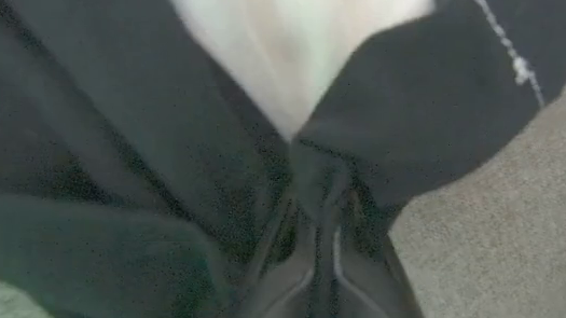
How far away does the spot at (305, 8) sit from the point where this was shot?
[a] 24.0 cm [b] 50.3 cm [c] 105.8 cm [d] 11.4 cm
[d]
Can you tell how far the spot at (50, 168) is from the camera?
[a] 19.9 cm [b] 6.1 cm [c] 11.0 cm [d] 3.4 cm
[c]
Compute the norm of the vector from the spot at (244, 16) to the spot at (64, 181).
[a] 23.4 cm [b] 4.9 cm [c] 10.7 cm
[b]
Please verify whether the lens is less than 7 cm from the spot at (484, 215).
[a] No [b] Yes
[a]
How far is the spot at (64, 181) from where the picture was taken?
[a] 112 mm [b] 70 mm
[a]
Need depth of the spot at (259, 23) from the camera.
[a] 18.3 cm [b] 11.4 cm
[b]
